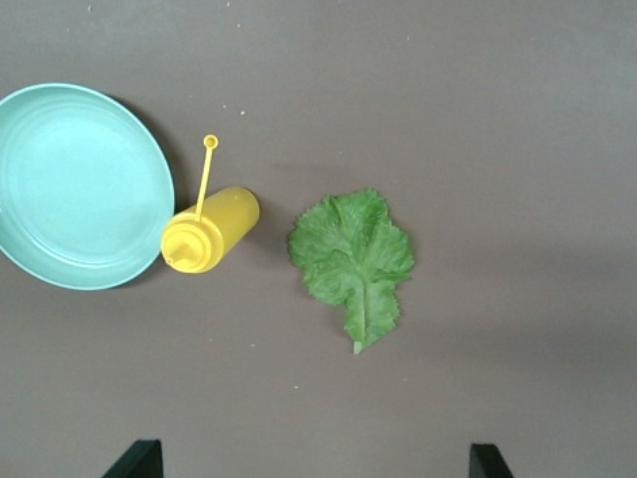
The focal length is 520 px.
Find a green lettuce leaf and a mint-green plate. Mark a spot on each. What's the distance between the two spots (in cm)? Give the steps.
Green lettuce leaf: at (355, 261), depth ≈ 52.4 cm
Mint-green plate: at (70, 184), depth ≈ 51.7 cm
Difference across the image ≈ 29.4 cm
Depth difference = 52.4 − 51.7 = 0.7 cm
Total distance = √(difference across the image² + depth difference²) = √(29.4² + 0.7²) = 29.4 cm
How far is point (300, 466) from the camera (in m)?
0.610
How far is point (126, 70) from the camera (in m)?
0.490
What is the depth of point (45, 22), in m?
0.480
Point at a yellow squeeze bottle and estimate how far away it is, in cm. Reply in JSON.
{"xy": [212, 230], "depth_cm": 38.9}
